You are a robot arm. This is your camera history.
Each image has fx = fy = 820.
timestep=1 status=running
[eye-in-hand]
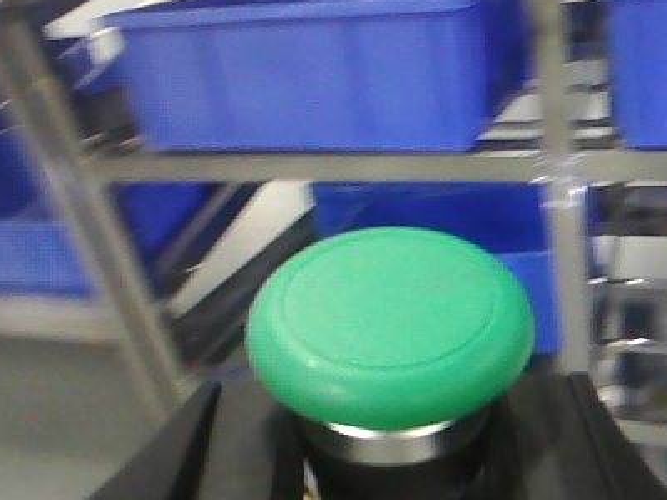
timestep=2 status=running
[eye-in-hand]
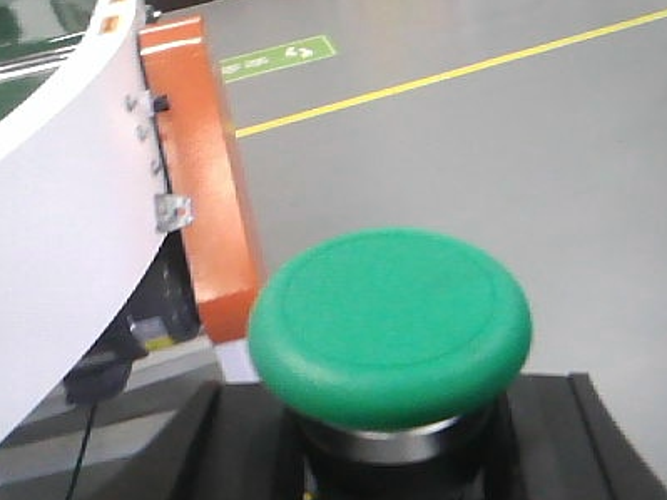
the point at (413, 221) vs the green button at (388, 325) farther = point at (413, 221)
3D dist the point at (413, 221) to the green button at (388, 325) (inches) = 78
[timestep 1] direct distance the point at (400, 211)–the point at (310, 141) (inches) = 23
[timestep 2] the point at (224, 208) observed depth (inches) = 43
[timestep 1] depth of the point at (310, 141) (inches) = 39
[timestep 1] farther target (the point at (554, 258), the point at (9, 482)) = point at (9, 482)
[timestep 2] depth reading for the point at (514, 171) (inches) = 86
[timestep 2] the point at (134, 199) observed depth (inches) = 40
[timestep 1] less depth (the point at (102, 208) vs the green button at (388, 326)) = green button at (388, 326)
